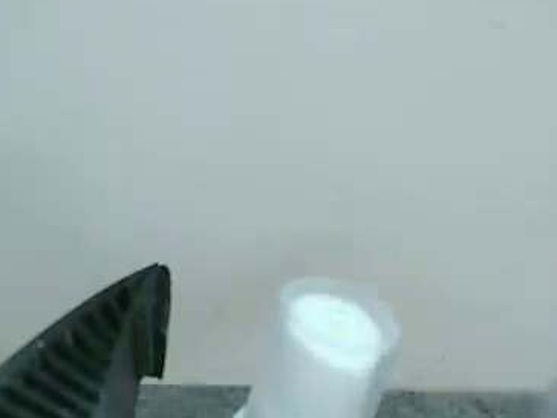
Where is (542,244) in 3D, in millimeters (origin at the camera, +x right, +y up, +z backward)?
(94, -12, -259)

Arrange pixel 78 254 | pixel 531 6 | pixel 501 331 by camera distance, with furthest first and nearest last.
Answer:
pixel 501 331, pixel 78 254, pixel 531 6

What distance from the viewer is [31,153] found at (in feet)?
0.753

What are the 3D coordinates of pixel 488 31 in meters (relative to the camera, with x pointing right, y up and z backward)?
(0.064, 0.054, -0.214)

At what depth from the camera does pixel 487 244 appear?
258 millimetres

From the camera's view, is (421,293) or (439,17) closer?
(439,17)

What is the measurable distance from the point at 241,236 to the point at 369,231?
0.046 metres

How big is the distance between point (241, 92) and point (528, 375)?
16.8cm

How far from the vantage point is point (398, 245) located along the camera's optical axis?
0.842 ft

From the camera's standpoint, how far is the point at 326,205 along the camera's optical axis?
246 mm

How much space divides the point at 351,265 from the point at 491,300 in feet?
0.184

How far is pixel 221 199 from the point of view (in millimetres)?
243

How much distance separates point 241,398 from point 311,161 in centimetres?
10.8

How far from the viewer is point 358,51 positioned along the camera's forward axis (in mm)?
215

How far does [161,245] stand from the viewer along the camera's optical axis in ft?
0.829

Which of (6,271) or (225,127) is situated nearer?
(225,127)

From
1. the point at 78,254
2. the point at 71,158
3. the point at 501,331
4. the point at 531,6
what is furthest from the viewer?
the point at 501,331

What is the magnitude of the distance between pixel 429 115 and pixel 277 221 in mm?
64

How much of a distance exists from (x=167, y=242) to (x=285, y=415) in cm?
15.6

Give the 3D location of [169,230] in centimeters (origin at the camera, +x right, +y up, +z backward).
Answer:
(-4.0, -0.8, -24.9)

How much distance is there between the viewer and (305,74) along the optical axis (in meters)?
0.218

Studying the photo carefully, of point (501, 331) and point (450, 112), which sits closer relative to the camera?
point (450, 112)

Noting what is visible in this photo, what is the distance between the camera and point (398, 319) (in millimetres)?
275
